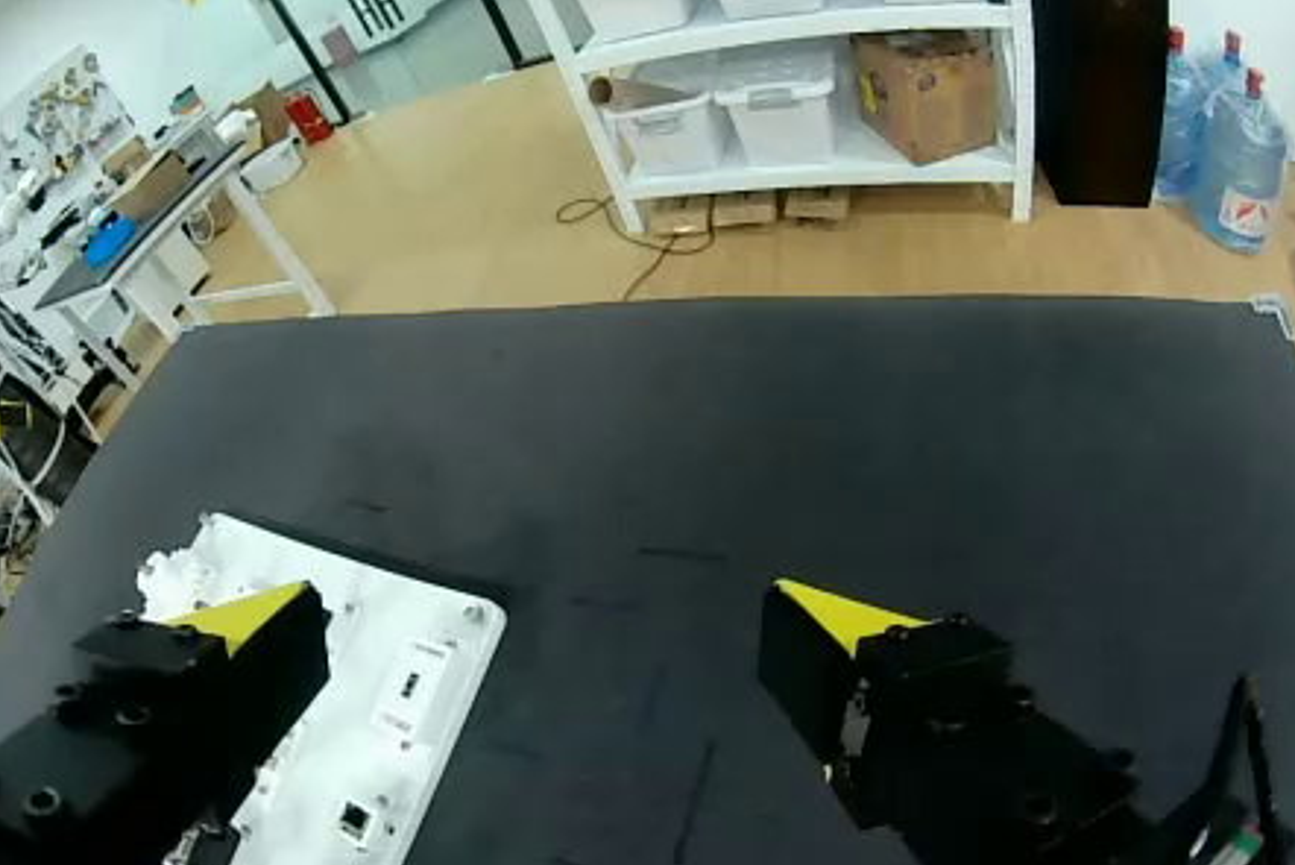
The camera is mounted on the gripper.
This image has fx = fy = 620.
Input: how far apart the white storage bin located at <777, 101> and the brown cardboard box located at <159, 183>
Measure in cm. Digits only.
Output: 176.2
